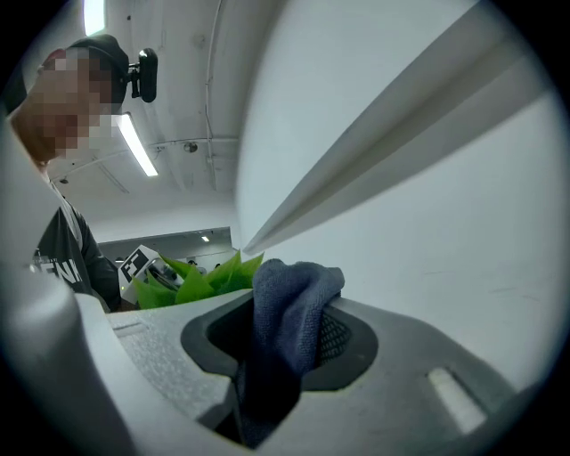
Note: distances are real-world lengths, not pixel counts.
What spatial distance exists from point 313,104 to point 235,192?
2611 mm

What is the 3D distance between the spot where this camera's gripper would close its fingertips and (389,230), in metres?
0.438

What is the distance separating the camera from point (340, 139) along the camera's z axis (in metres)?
0.326

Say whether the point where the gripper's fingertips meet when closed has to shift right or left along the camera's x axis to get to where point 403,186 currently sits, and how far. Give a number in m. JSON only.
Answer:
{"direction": "right", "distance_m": 0.358}

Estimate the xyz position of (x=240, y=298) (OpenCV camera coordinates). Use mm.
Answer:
(-27, 48, 78)

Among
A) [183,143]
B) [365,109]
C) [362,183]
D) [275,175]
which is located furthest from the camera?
[183,143]

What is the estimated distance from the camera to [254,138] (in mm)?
1093

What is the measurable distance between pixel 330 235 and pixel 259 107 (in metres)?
1.123

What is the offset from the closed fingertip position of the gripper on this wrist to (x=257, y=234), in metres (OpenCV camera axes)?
(-0.266, 0.062, 1.310)

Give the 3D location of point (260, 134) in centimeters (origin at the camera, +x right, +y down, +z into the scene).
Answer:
(-17.8, -69.7, 92.4)

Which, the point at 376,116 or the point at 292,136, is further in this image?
the point at 292,136

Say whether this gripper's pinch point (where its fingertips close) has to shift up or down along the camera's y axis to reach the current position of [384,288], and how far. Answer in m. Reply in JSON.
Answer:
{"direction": "down", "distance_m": 0.179}

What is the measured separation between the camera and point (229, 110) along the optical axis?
1.418 m

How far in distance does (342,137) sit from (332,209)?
333 mm

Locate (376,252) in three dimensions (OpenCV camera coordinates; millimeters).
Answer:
(331, 102, 420)

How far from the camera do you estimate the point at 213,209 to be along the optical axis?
117.27 inches

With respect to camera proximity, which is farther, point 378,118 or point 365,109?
point 378,118

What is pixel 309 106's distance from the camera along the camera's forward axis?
1.300 ft

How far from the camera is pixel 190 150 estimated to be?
160.1 cm

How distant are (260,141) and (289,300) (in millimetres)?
1114

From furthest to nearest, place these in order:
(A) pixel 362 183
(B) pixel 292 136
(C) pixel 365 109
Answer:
(B) pixel 292 136, (A) pixel 362 183, (C) pixel 365 109

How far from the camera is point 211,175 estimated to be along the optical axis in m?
2.740

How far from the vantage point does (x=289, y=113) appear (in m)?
0.519

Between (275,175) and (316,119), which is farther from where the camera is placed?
(275,175)

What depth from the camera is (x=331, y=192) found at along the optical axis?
1.923 feet

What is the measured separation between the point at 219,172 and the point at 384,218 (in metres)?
2.929

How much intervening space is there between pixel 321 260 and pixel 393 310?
42.4 cm
